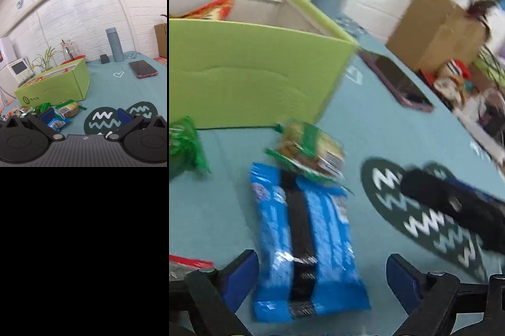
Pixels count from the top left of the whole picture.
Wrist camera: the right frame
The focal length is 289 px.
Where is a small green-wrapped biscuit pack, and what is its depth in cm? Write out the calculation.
Pixel: (310, 150)
Edge pixels: (280, 138), (343, 166)
Size in pixels = sqrt((343 - 280)**2 + (166 - 138)**2) = 69 px
Actual size ~ 4.9 cm
Distance = focal length * actual size / size in pixels = 289 * 4.9 / 69 = 20.5 cm
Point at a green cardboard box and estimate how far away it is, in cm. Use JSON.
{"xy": [176, 76], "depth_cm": 16.1}
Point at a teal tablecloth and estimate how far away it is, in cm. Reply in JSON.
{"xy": [211, 212], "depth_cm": 17.2}
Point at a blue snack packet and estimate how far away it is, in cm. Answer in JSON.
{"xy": [304, 242], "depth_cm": 15.8}
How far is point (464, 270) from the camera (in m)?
0.231
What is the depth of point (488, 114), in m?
0.679
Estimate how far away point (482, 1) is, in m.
0.637
